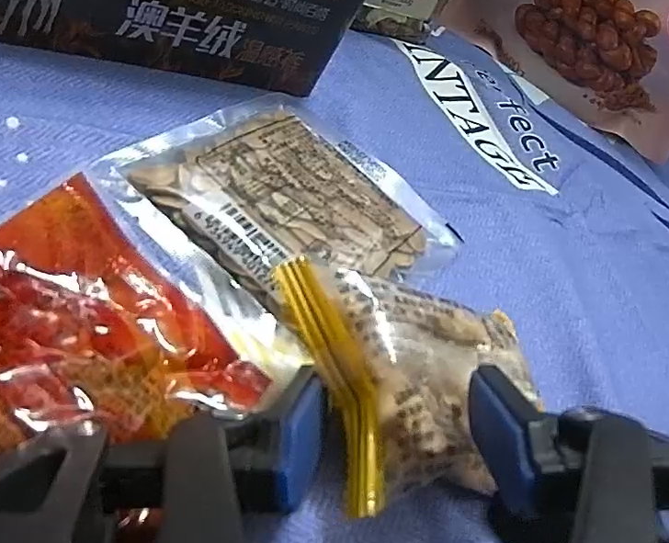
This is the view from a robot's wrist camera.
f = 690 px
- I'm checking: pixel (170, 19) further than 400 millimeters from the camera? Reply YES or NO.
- NO.
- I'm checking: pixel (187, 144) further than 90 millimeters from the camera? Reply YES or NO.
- YES.
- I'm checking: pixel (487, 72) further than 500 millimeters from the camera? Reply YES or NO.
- NO.
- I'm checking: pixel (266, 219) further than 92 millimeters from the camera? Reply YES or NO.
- YES.
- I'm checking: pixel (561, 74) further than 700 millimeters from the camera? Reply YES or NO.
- NO.
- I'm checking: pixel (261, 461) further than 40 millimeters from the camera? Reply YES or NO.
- YES.
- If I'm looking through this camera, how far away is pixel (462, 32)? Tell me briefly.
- Looks like 484 millimeters.
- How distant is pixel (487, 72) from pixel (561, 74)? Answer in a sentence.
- That's roughly 79 millimeters.
